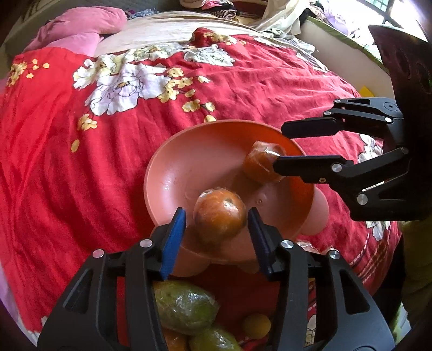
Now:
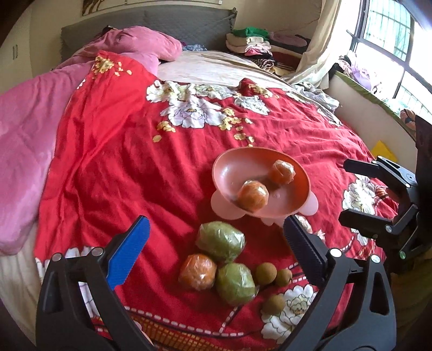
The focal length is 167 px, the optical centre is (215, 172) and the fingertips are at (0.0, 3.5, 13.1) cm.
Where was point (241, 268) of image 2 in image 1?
[218, 337]
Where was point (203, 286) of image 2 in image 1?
out of view
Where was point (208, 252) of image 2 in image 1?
[168, 329]
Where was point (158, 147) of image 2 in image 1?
[75, 160]
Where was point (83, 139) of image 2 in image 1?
[4, 177]
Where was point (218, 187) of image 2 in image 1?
[156, 216]
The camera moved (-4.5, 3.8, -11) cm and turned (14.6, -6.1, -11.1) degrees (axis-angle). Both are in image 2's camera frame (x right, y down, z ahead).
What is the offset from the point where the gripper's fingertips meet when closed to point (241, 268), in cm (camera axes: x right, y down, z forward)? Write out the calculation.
Same point in image 1: (218, 337)
Lens distortion: too large to triangulate
Depth by eye ≈ 15.2 cm
Right of the camera ≈ 2.7 cm
Down from the camera ≈ 10.1 cm
Offset = (right, down, depth) − fingertips = (2.7, 10.1, 15.2) − (0.0, 3.5, 13.1) = (2.7, 6.6, 2.1) cm
Between the fingers? no
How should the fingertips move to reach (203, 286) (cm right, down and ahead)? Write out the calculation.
Same point in image 1: out of view, so can't triangulate
Depth by eye ≈ 13.6 cm
Right of the camera ≈ -1.2 cm
Down from the camera ≈ 11.3 cm
Offset = (right, down, depth) − fingertips = (-1.2, 11.3, 13.6) − (0.0, 3.5, 13.1) = (-1.2, 7.8, 0.5) cm
Between the fingers? no
